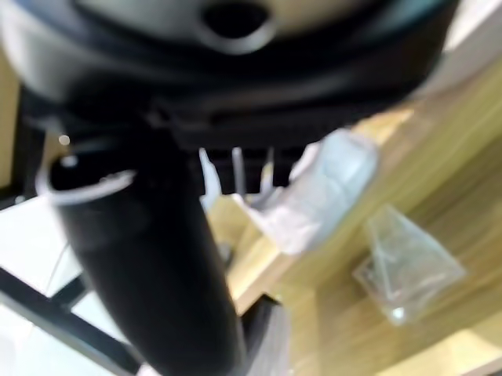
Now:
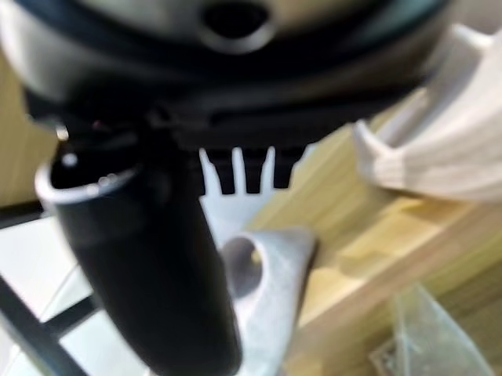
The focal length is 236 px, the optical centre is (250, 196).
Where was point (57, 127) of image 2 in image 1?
on the gripper
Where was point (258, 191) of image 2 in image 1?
on the gripper
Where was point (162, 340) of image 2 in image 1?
on the gripper
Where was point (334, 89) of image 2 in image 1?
on the gripper
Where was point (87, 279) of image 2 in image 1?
on the gripper
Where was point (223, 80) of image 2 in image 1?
on the gripper
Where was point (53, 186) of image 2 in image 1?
on the gripper
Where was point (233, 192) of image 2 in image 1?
on the gripper
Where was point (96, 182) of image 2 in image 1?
on the gripper
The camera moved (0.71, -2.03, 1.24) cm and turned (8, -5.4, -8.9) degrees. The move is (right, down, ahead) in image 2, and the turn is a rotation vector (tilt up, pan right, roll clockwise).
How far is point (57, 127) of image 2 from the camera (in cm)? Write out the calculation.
Same point in image 1: it moves with the camera, so can't triangulate
Depth ≈ 5.4 cm
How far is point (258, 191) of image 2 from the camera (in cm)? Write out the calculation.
Same point in image 1: it moves with the camera, so can't triangulate
Depth ≈ 15.1 cm
